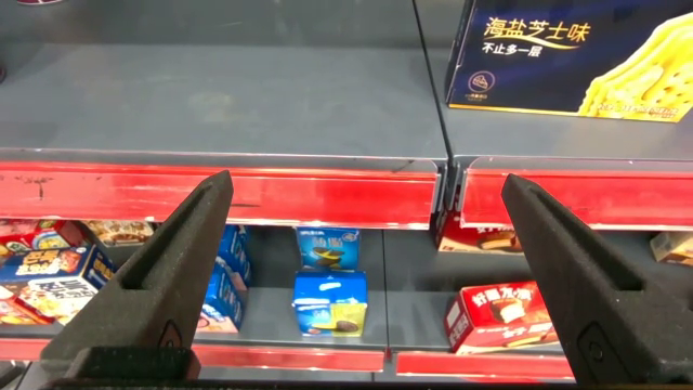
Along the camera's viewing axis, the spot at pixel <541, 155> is 22.8cm out.
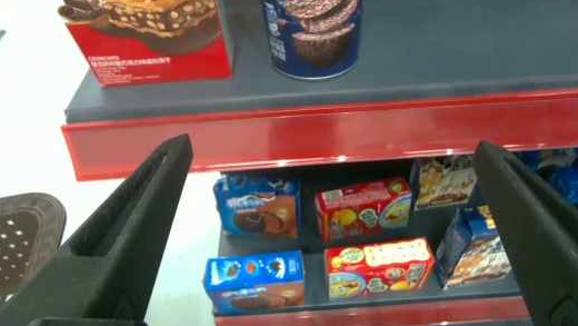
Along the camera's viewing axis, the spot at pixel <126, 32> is 22.6cm out.
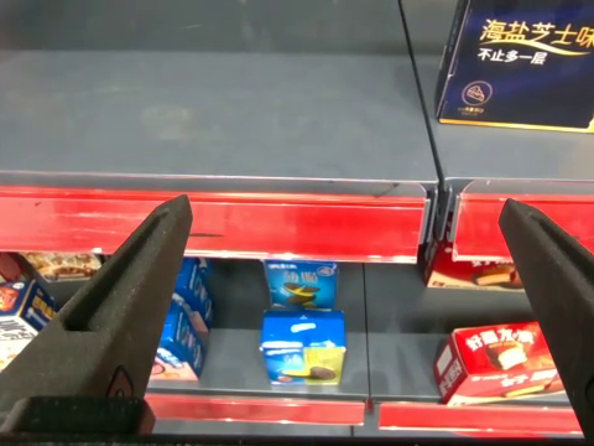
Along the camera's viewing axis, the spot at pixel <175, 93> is 28.9cm out.
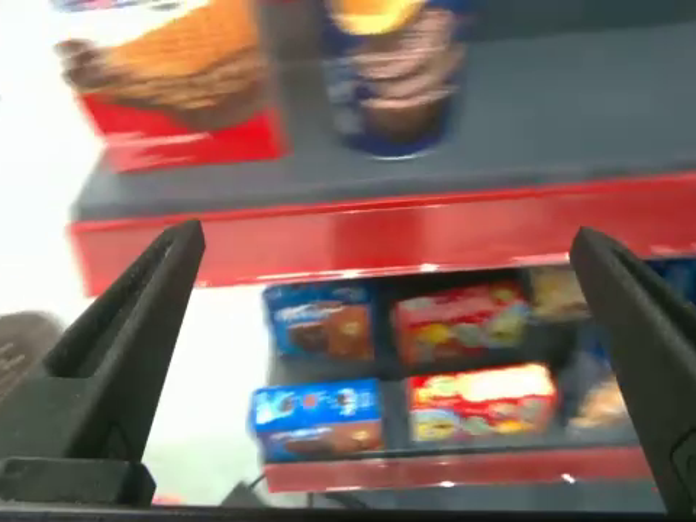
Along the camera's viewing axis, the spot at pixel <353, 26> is 19.3cm out.
